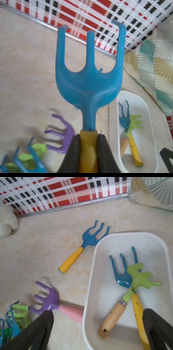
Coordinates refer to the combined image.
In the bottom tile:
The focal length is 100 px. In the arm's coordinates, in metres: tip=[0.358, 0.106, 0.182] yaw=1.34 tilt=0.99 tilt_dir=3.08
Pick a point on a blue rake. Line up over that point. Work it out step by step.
Blue rake: at (122, 276)
Going straight down, the gripper lands at: (112, 318)
Error right in the picture ≈ 0.033 m
Error up in the picture ≈ 0.093 m
Picture right, in the arm's axes = (cos(yaw), sin(yaw)) = (cos(1.34), sin(1.34)) = (0.229, 0.973)
Picture up, in the arm's axes = (-sin(yaw), cos(yaw)) = (-0.973, 0.229)
Move = error right * picture right + error up * picture up = 0.033 * (0.229, 0.973) + 0.093 * (-0.973, 0.229) = (-0.083, 0.053) m
Goal = tip + move = (0.358, 0.106) + (-0.083, 0.053) = (0.275, 0.159) m
Distance to move = sqrt((-0.083)^2 + 0.053^2) = 0.098 m
Already lined up (within 0.02 m)? 0.098 >= 0.02, so no
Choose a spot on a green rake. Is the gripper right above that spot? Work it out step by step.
Green rake: at (138, 277)
Going straight down, the gripper lands at: (112, 318)
Error right in the picture ≈ 0.069 m
Error up in the picture ≈ 0.080 m
Picture right, in the arm's axes = (cos(yaw), sin(yaw)) = (cos(1.34), sin(1.34)) = (0.229, 0.973)
Picture up, in the arm's axes = (-sin(yaw), cos(yaw)) = (-0.973, 0.229)
Move = error right * picture right + error up * picture up = 0.069 * (0.229, 0.973) + 0.080 * (-0.973, 0.229) = (-0.062, 0.085) m
Goal = tip + move = (0.358, 0.106) + (-0.062, 0.085) = (0.296, 0.191) m
Distance to move = sqrt((-0.062)^2 + 0.085^2) = 0.105 m
Lined up (within 0.02 m)? 0.105 >= 0.02, so no
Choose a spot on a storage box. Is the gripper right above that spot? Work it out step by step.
Storage box: at (167, 261)
Going straight down, the gripper lands at: (112, 318)
Error right in the picture ≈ 0.123 m
Error up in the picture ≈ 0.097 m
Picture right, in the arm's axes = (cos(yaw), sin(yaw)) = (cos(1.34), sin(1.34)) = (0.229, 0.973)
Picture up, in the arm's axes = (-sin(yaw), cos(yaw)) = (-0.973, 0.229)
Move = error right * picture right + error up * picture up = 0.123 * (0.229, 0.973) + 0.097 * (-0.973, 0.229) = (-0.066, 0.142) m
Goal = tip + move = (0.358, 0.106) + (-0.066, 0.142) = (0.292, 0.248) m
Distance to move = sqrt((-0.066)^2 + 0.142^2) = 0.157 m
Lined up (within 0.02 m)? 0.157 >= 0.02, so no
